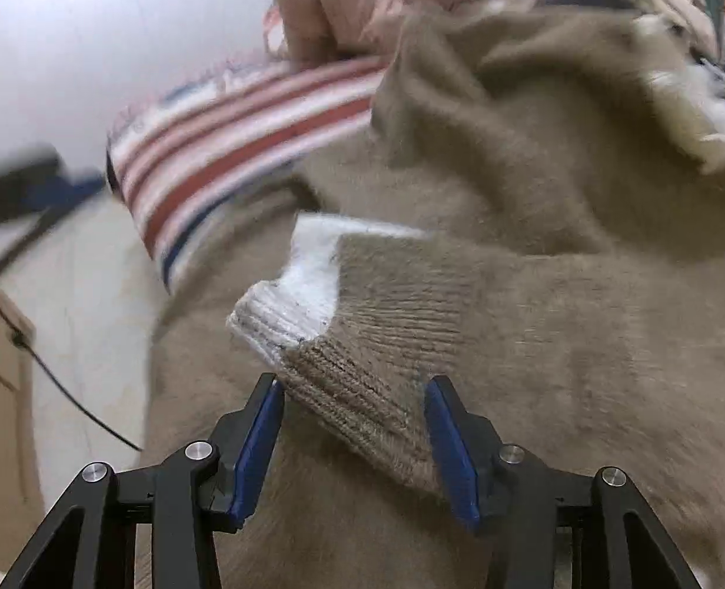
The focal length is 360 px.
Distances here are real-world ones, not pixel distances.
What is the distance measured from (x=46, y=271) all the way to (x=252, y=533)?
6.432 feet

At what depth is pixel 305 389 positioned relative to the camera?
0.448ft

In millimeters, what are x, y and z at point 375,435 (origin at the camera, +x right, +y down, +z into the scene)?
(5, 53, 131)

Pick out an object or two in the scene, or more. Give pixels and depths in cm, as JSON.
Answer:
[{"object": "ribbed cuff", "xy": [350, 393], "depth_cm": 13.3}]

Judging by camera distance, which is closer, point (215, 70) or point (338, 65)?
point (338, 65)

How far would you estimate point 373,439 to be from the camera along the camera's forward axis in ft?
0.429

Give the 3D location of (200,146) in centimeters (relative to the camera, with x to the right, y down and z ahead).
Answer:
(-22.7, -21.0, 44.5)

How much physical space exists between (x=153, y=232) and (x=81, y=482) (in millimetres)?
357

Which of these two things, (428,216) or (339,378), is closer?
(339,378)

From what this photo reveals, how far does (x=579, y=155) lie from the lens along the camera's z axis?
18.3 cm

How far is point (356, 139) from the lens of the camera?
264 mm

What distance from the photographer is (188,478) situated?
0.209 ft

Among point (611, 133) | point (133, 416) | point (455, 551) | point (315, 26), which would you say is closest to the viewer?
point (455, 551)

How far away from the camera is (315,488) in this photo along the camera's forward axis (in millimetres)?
143

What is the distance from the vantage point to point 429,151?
0.743 ft

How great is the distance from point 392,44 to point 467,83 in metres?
0.545

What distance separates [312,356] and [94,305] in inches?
52.74

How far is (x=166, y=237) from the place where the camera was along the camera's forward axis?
327mm
